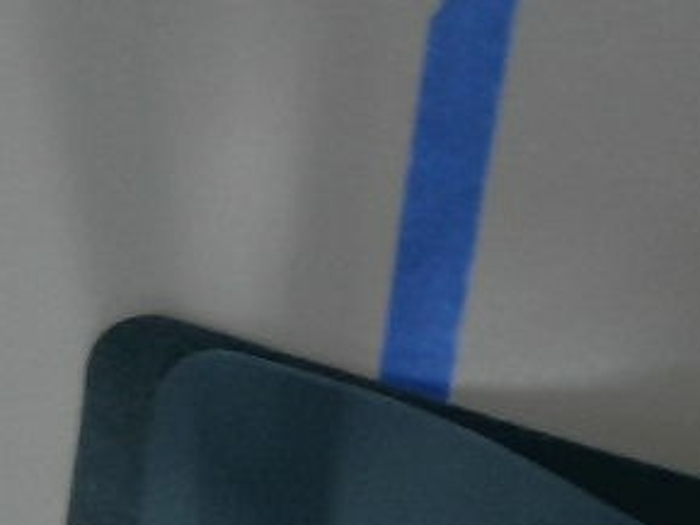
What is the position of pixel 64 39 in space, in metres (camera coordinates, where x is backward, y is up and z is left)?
(-0.150, 0.029, 0.037)

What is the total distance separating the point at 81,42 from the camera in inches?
5.87

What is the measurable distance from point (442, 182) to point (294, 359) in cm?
3.2

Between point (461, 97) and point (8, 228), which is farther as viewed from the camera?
point (8, 228)

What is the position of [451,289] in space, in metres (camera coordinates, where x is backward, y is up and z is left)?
(-0.146, -0.004, -0.013)

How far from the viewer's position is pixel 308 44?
5.54 inches

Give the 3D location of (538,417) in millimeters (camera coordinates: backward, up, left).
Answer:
(-147, -21, -25)

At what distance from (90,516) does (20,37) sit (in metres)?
0.069

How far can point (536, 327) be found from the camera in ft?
0.471

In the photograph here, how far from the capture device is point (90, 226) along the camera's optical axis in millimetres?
157

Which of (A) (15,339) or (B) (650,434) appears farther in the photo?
(A) (15,339)

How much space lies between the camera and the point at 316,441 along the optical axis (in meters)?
0.150

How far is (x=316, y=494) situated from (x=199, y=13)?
0.213 ft

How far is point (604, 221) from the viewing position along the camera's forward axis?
0.137 metres

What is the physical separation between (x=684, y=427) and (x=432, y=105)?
53 mm

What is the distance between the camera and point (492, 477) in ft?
0.470

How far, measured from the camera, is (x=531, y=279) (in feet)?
0.466

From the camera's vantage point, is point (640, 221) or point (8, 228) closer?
point (640, 221)

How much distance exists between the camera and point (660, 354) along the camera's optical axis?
0.460ft

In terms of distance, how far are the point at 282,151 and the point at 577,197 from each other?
0.038 metres

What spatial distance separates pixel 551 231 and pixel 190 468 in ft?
0.197
